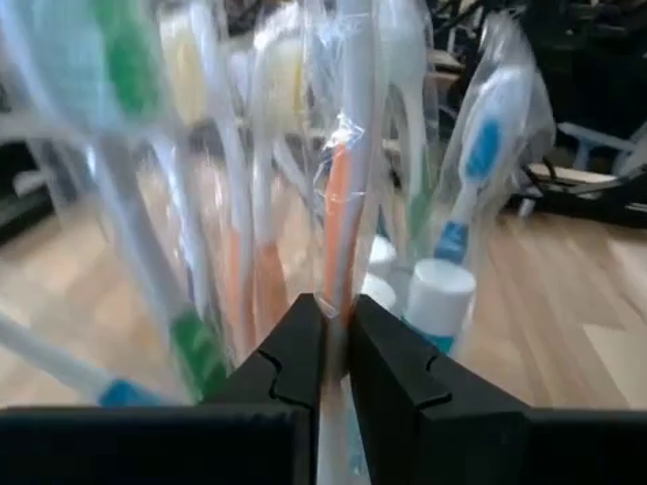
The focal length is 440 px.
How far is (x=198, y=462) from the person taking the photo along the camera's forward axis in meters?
0.034

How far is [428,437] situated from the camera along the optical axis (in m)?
0.061

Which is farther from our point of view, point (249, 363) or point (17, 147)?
point (17, 147)

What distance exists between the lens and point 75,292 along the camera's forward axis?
272 mm

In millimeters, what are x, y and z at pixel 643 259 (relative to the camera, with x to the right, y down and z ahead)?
(295, 16, 425)

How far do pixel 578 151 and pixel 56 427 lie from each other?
1.876 meters

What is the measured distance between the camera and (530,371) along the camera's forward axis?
268 millimetres

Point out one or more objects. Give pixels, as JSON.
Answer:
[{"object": "wrapped white toothbrush", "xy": [349, 160]}]

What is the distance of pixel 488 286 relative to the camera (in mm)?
347

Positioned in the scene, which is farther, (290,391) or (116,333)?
(116,333)

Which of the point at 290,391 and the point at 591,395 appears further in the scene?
the point at 591,395

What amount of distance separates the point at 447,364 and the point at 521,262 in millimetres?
352

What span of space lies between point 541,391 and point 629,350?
9.1 centimetres

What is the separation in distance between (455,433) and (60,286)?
11.33 inches

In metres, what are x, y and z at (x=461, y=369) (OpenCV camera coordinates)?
(0.021, 0.020, 0.070)

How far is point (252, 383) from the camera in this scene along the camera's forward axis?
0.063m

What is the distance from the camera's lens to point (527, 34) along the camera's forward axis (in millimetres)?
410

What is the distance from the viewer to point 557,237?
444mm
